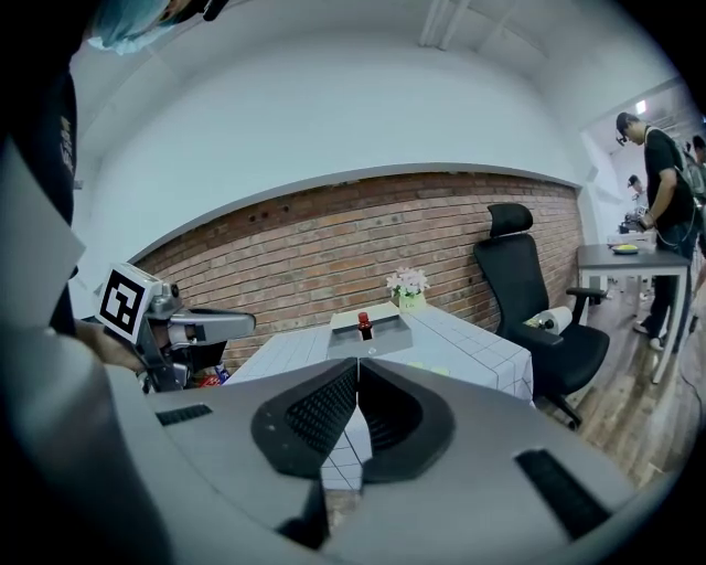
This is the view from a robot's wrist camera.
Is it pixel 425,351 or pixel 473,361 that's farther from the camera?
pixel 425,351

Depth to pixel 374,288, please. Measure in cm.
about 83.9 centimetres

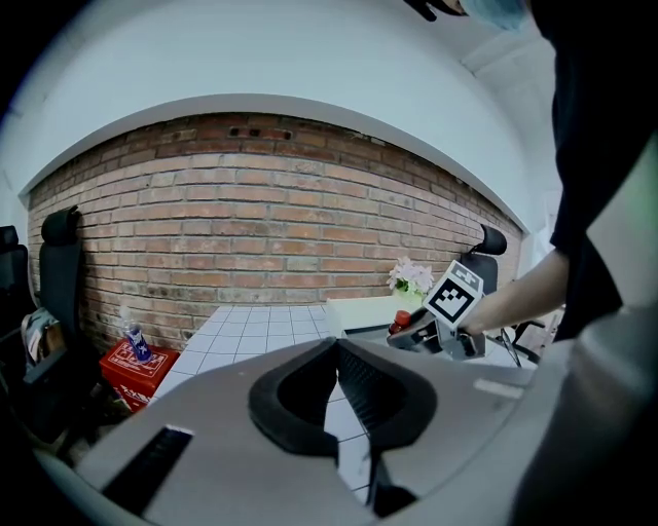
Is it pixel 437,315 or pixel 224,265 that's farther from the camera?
pixel 224,265

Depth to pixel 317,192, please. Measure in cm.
about 53.2 centimetres

